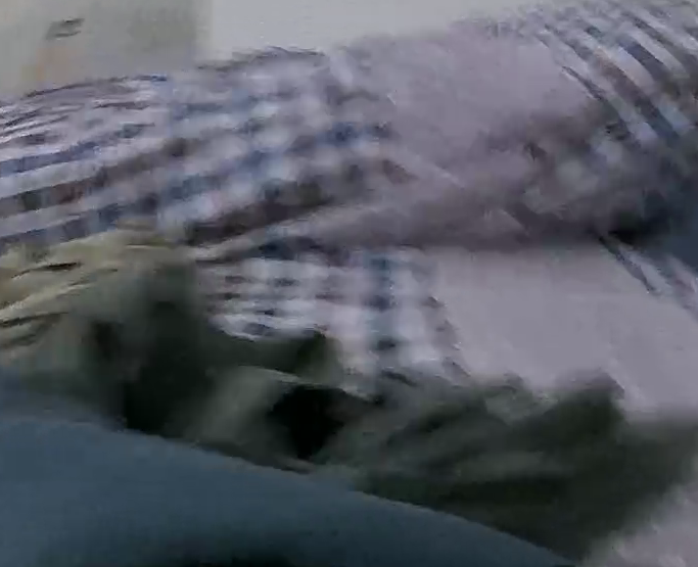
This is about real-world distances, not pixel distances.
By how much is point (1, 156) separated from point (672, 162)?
832 mm

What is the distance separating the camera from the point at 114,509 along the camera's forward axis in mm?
145

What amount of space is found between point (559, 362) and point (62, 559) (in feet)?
1.265

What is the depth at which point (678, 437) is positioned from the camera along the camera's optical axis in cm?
29.0

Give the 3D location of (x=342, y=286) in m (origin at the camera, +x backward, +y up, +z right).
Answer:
(-0.629, -0.003, -0.006)

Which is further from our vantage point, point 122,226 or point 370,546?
point 122,226

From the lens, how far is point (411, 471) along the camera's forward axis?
0.220m

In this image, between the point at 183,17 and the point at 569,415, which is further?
the point at 183,17

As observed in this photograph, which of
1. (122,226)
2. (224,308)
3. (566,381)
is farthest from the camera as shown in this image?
(122,226)

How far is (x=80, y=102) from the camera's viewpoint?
82.6 centimetres

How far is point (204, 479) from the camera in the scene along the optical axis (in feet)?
0.504

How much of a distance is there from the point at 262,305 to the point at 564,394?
369 mm

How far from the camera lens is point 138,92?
30.32 inches

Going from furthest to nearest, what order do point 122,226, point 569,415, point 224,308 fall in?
point 122,226 > point 224,308 > point 569,415

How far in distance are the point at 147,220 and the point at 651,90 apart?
608 millimetres

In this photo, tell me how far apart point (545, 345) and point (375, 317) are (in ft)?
0.483

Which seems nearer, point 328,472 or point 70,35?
point 328,472

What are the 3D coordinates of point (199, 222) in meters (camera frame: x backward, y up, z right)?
(-0.684, 0.072, -0.165)

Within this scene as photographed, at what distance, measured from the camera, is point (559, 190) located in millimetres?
713

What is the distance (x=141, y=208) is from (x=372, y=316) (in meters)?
0.325

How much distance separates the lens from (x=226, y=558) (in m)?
0.139

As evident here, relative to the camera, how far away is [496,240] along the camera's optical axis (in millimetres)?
738

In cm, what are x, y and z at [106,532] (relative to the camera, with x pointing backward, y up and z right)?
(-13.9, -5.8, -6.2)
